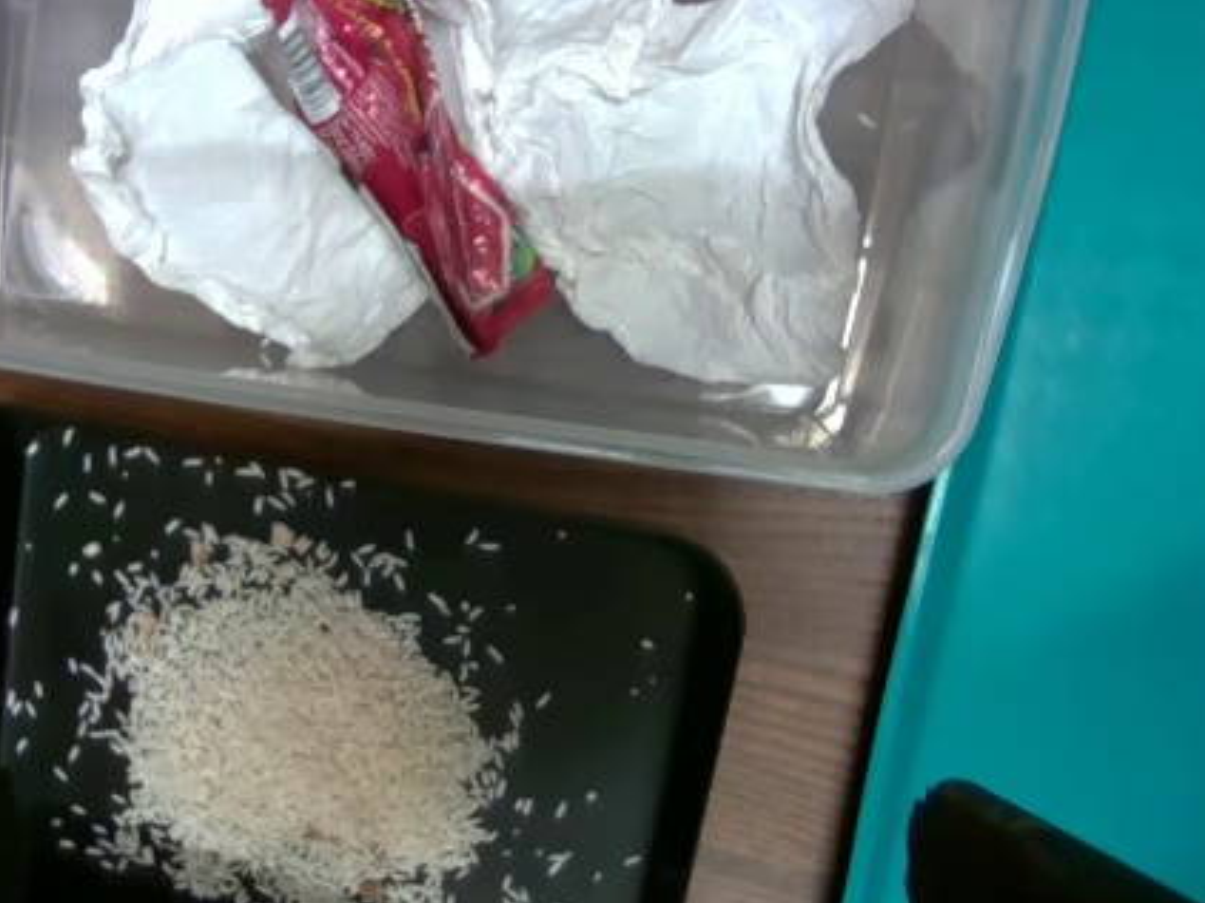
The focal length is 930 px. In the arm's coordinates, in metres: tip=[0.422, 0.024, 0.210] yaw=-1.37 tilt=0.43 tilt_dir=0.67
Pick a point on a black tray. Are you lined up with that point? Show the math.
Black tray: at (605, 588)
Spot straight below the gripper: (598, 545)
Offset right in the picture ≈ 0.003 m
Offset up in the picture ≈ -0.015 m
Picture right, in the arm's axes = (cos(yaw), sin(yaw)) = (cos(-1.37), sin(-1.37)) = (0.199, -0.980)
Picture up, in the arm's axes = (-sin(yaw), cos(yaw)) = (0.980, 0.199)
Move = offset right × picture right + offset up × picture up = 0.003 × (0.199, -0.980) + (-0.015) × (0.980, 0.199) = (-0.014, -0.006) m
New position = tip + move = (0.422, 0.024) + (-0.014, -0.006) = (0.408, 0.018) m
Length of the move = √((-0.014)² + (-0.006)²) = 0.015 m
Lined up (within 0.02 m)? 0.015 < 0.02, so yes
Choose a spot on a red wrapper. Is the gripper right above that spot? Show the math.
Red wrapper: at (351, 41)
Spot straight below the gripper: (598, 545)
Offset right in the picture ≈ -0.072 m
Offset up in the picture ≈ 0.149 m
Picture right, in the arm's axes = (cos(yaw), sin(yaw)) = (cos(-1.37), sin(-1.37)) = (0.199, -0.980)
Picture up, in the arm's axes = (-sin(yaw), cos(yaw)) = (0.980, 0.199)
Move = offset right × picture right + offset up × picture up = -0.072 × (0.199, -0.980) + 0.149 × (0.980, 0.199) = (0.132, 0.100) m
New position = tip + move = (0.422, 0.024) + (0.132, 0.100) = (0.554, 0.124) m
Length of the move = √(0.132² + 0.100²) = 0.166 m
Lined up (within 0.02 m)? 0.166 ≥ 0.02, so no
